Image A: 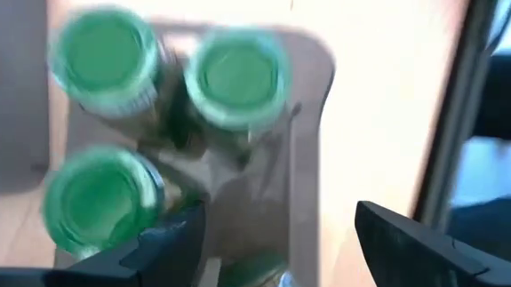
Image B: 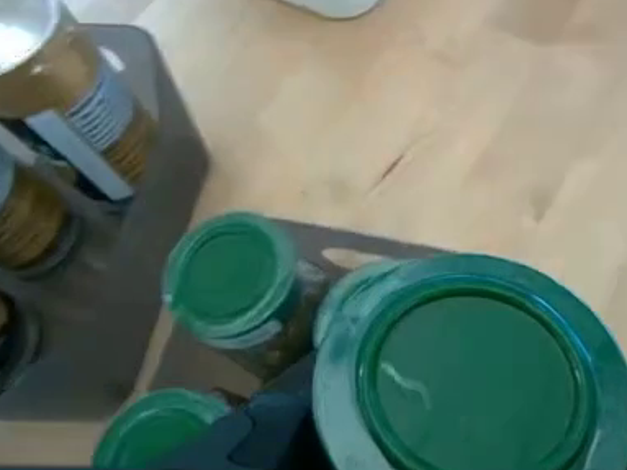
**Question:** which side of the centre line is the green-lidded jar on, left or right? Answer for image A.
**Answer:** Left

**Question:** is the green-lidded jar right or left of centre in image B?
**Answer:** Right

